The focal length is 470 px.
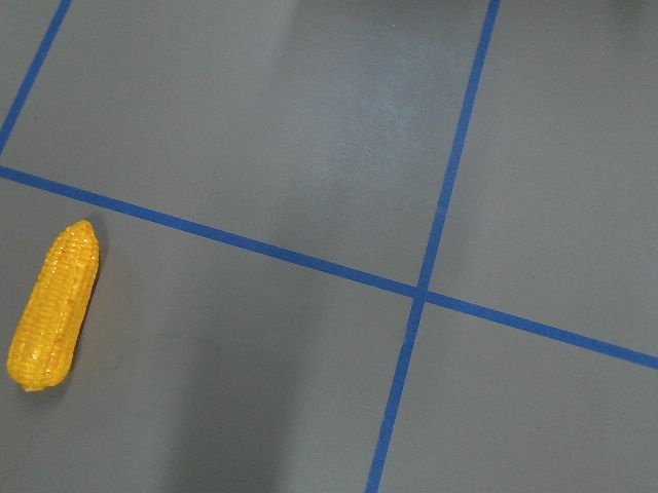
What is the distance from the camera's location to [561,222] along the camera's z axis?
0.44 m

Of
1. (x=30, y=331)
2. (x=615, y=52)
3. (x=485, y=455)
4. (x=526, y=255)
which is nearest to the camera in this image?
(x=30, y=331)

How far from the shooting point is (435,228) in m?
0.43

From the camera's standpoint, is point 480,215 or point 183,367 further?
point 480,215

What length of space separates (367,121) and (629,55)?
0.28 m

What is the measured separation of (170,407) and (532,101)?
43.3 centimetres

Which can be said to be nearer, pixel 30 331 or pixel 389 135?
pixel 30 331

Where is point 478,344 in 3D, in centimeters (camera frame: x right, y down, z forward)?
(13.1, 8.7, 41.5)

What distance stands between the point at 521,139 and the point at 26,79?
18.52 inches

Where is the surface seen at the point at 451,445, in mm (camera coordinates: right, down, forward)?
(103, 169, 399)

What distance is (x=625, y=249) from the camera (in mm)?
435

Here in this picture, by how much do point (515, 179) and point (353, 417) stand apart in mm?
262

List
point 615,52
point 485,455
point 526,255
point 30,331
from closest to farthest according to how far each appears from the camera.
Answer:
point 30,331 < point 485,455 < point 526,255 < point 615,52

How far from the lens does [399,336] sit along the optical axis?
0.41m

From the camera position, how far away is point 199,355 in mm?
404

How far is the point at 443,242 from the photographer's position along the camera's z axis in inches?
16.92

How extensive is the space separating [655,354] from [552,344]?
0.09 metres

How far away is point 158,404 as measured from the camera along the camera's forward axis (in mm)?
396

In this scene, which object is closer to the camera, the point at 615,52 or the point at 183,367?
the point at 183,367

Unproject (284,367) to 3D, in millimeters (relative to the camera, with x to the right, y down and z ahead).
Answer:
(-38, 105, 405)

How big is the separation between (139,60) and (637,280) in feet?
1.66

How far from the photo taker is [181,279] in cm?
41.5

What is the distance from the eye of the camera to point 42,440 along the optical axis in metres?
0.39
